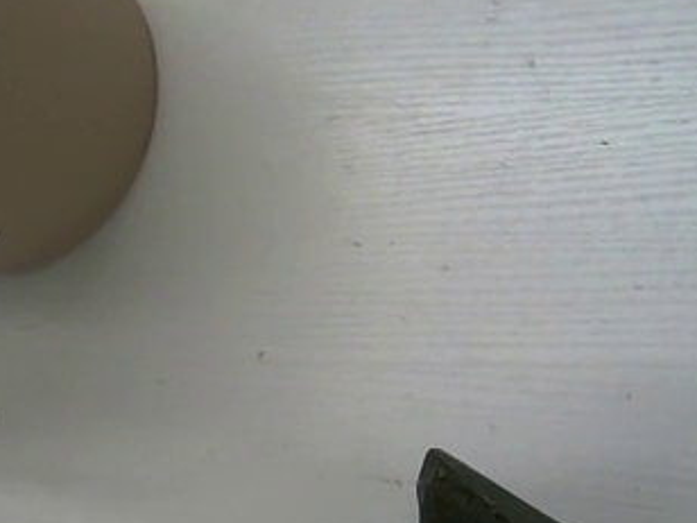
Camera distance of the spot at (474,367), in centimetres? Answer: 33.8 centimetres
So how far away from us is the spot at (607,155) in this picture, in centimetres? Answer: 33.5 centimetres
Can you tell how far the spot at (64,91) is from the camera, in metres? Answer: 0.329 metres
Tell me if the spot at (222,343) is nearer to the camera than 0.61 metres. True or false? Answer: True
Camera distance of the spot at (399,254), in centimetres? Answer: 35.4 centimetres
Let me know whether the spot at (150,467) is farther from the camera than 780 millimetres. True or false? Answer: False
